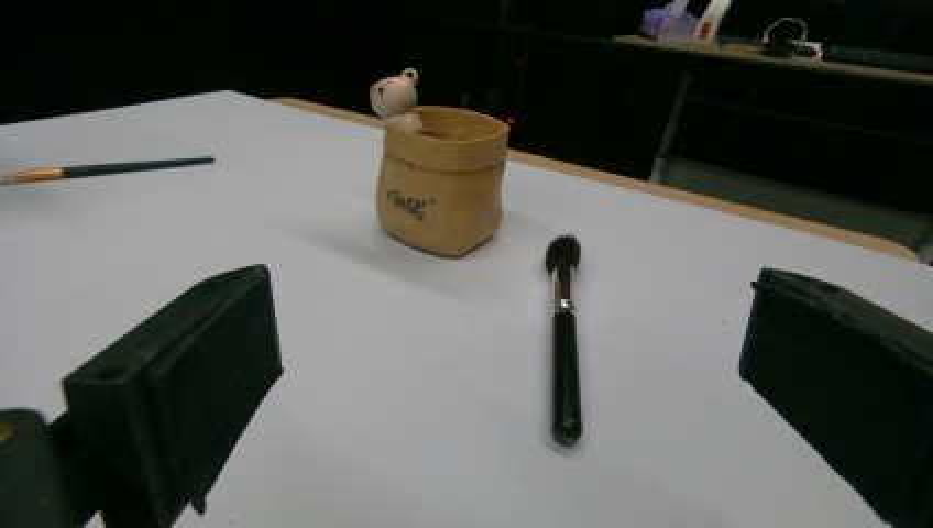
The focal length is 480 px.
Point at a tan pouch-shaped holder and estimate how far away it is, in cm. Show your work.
Location: (438, 190)
Endpoints: (378, 175), (501, 186)
Size in the image = √((501 - 378)² + (186 - 175)²) = 123 px
True size ≈ 7.8 cm
Depth = focal length × true size / size in the image = 480 × 7.8 / 123 = 30.4 cm
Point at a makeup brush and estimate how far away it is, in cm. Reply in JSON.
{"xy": [562, 258], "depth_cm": 28.5}
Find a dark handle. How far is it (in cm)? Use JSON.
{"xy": [568, 421], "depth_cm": 18.2}
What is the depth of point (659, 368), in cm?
22.8
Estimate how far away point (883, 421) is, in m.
0.065
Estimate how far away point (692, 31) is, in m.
1.140
